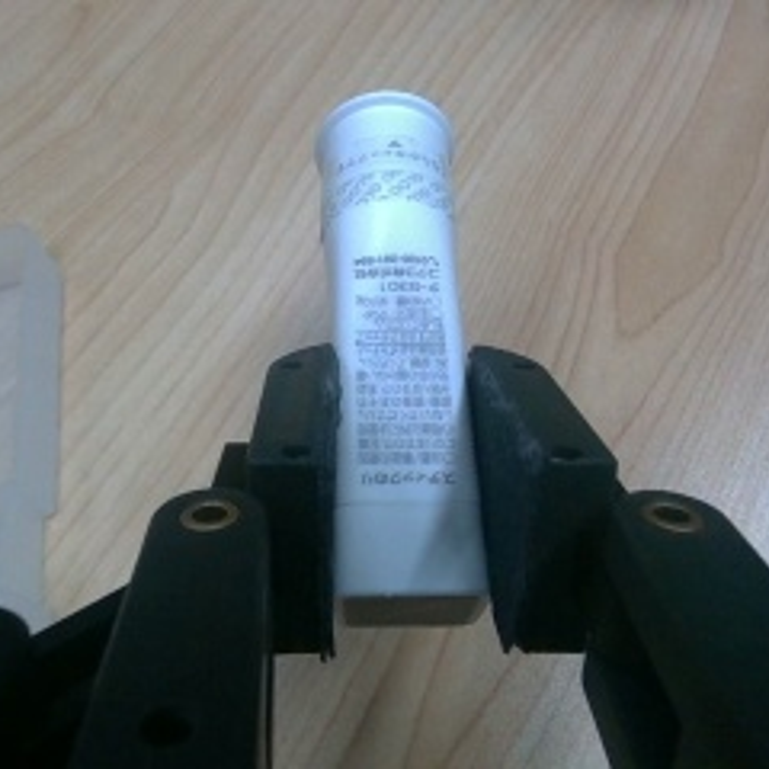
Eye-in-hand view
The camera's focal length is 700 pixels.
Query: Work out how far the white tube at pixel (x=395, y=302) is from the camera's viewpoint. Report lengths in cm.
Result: 10.7 centimeters, roughly.
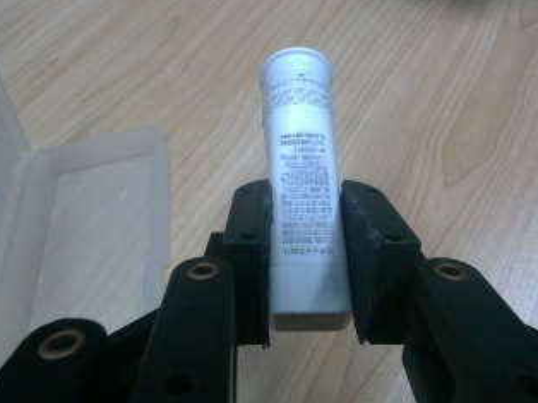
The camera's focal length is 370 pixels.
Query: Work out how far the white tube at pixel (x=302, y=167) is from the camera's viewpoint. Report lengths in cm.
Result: 10.5 centimeters, roughly.
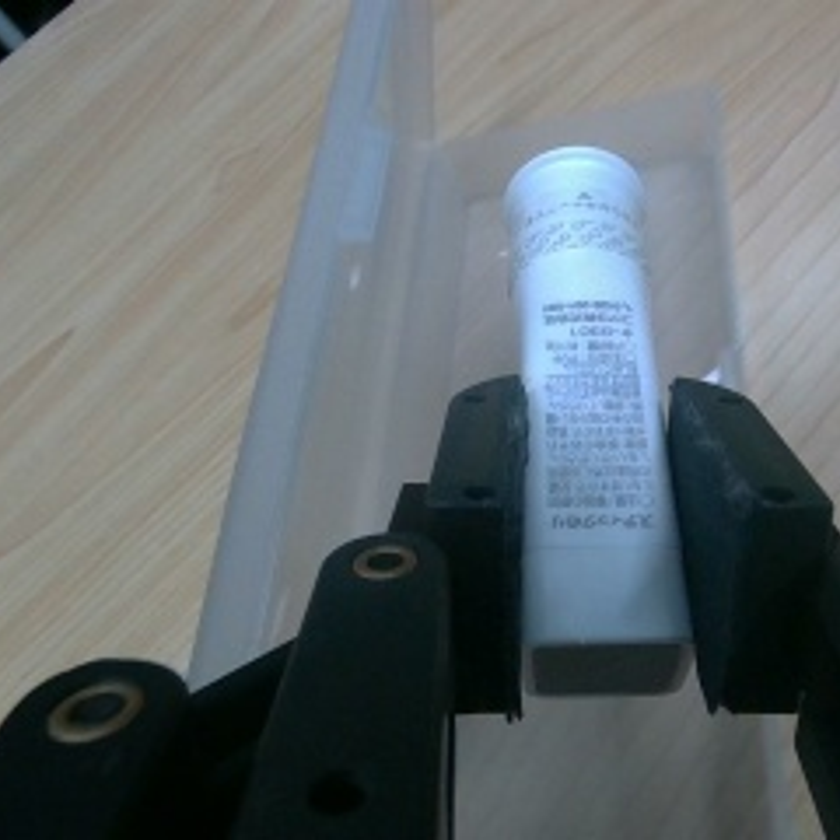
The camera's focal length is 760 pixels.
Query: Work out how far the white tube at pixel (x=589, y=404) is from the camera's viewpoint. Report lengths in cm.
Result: 10.0 centimeters, roughly.
